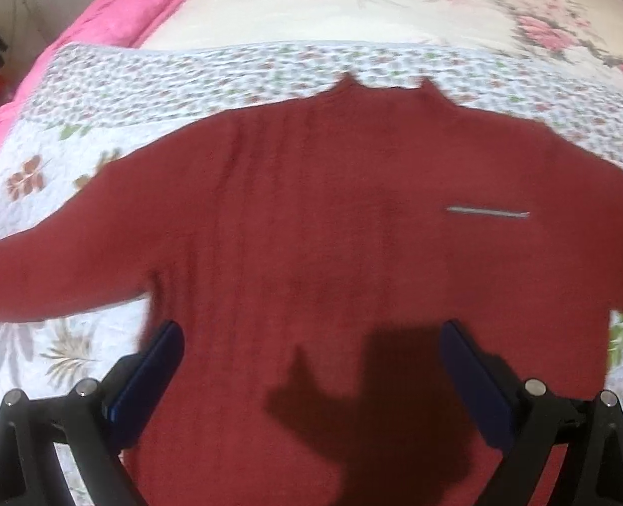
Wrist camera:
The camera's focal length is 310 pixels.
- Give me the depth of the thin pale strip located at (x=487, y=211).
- The estimated depth of the thin pale strip located at (x=487, y=211) from the camera is 258 mm.
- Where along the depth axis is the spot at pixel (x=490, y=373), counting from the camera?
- Seen from the camera, the spot at pixel (x=490, y=373) lies at a depth of 77 mm.
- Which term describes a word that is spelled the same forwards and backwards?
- A palindrome
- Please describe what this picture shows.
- A red long-sleeved sweater lies spread out on floral-patterned fabric, with two dark gripper fingers in the foreground and a shadow cast across the garment.
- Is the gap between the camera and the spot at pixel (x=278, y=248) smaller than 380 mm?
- yes
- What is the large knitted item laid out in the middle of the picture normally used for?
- It is normally worn on the upper body to keep a person warm.
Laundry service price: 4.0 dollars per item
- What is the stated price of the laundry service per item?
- The stated price is 4.0 dollars per item.
